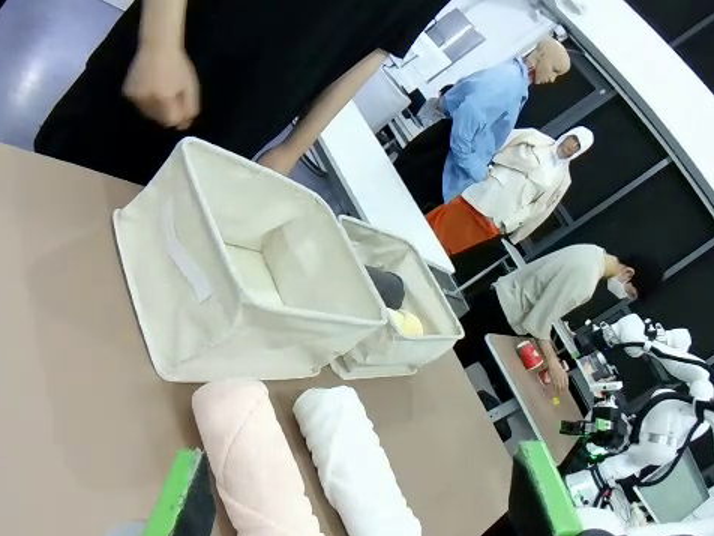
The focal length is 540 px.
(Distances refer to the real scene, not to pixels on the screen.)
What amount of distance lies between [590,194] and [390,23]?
3.779m

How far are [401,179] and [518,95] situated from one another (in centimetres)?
55.0

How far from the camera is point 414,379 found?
981 millimetres

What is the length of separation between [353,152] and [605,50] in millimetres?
3237

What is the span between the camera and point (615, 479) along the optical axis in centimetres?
191.4

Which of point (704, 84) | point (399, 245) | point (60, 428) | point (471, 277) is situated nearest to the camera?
point (60, 428)

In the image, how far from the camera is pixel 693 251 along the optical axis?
3.672 meters

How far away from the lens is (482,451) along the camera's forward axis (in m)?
1.044

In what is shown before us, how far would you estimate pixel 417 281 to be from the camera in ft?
3.343

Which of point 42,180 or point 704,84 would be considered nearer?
point 42,180

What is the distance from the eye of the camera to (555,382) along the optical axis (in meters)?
2.452

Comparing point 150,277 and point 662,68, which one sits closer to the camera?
point 150,277

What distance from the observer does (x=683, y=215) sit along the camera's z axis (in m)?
3.703

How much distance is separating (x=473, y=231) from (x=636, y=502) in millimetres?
1747

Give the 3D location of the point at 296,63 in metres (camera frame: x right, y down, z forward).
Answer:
(-0.085, -0.289, 0.730)

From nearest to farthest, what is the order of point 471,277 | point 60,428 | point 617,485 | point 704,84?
point 60,428 < point 617,485 < point 704,84 < point 471,277

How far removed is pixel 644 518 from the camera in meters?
2.313

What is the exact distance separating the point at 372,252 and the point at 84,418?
64.9 cm

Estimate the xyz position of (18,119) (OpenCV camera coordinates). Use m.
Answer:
(-1.087, -0.500, 1.484)

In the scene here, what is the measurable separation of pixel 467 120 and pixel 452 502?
1454 millimetres

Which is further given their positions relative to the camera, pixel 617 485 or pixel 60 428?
pixel 617 485

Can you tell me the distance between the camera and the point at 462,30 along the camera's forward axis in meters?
3.801

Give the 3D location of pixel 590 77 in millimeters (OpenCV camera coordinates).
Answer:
(1868, -1561, 3947)
